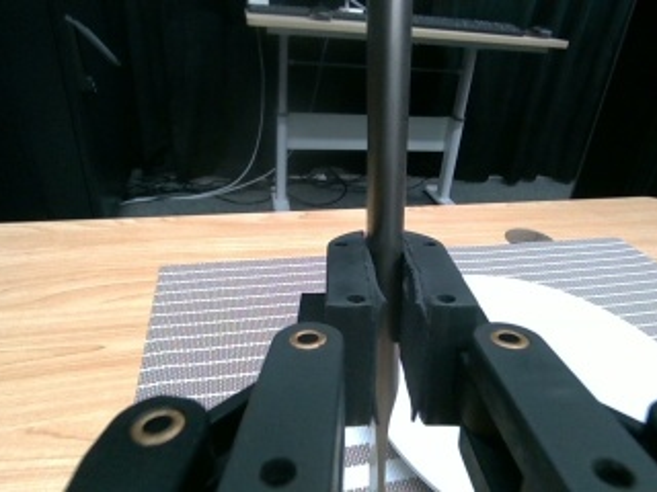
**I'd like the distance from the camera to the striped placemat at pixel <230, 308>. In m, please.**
Its depth is about 0.322 m.

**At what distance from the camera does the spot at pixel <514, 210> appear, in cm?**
Depth: 50.0 cm.

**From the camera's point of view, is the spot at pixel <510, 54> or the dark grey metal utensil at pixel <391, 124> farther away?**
The spot at pixel <510, 54> is deeper.

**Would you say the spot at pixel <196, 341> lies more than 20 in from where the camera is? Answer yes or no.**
no

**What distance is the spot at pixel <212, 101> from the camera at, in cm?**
Roughly 184.7 cm.

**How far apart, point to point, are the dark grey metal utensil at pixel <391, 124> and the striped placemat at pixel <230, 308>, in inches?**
I get 10.1 in.

